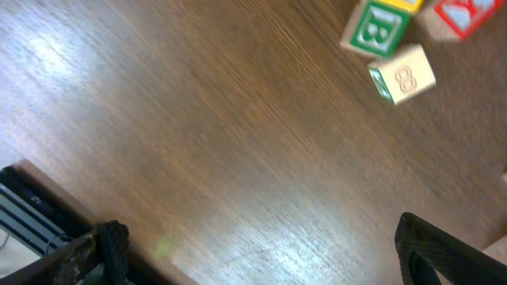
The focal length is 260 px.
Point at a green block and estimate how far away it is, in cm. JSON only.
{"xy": [383, 23], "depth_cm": 17.0}
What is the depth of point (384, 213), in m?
0.26
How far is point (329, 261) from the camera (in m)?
0.28
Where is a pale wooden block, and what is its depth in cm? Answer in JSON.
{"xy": [402, 74], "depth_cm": 18.0}
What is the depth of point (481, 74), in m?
0.20
